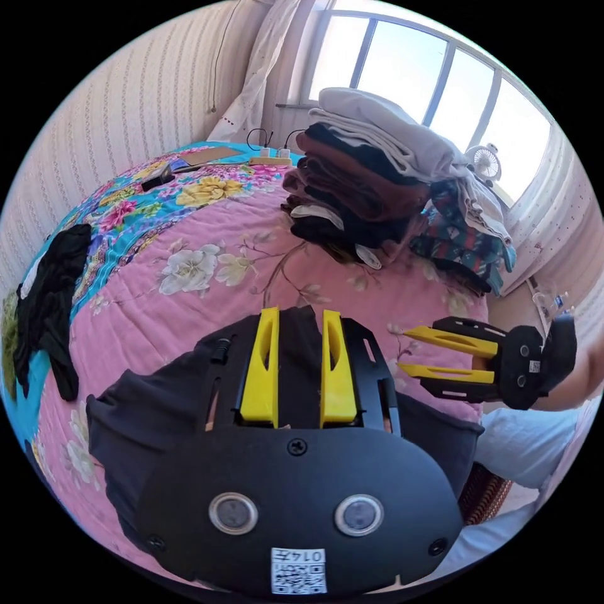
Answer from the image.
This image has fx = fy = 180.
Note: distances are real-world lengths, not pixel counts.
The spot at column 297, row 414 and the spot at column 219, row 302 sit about 7.1 inches from each other.
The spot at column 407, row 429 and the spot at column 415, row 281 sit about 11.4 inches from each other.
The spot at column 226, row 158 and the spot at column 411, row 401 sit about 41.0 inches from each other.
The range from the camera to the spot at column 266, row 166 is 22.5 inches.
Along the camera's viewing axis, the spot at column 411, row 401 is 7.8 inches out.
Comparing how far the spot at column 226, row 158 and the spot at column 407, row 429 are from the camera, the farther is the spot at column 226, row 158.
